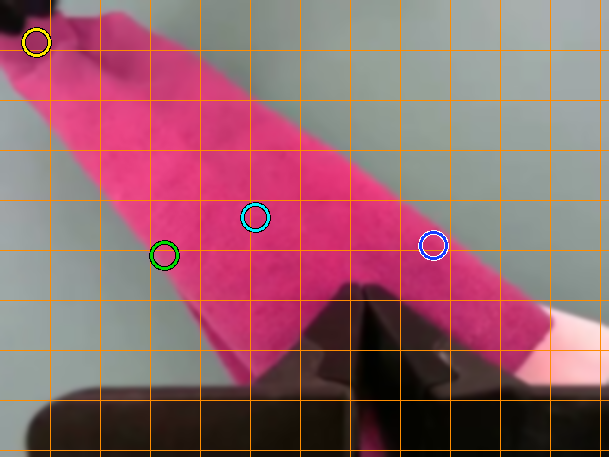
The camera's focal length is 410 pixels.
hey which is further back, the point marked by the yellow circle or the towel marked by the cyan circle point marked by the yellow circle
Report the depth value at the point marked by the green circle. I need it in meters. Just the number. 0.138
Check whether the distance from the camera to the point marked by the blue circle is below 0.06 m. No.
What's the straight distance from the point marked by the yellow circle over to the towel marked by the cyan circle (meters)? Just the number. 0.139
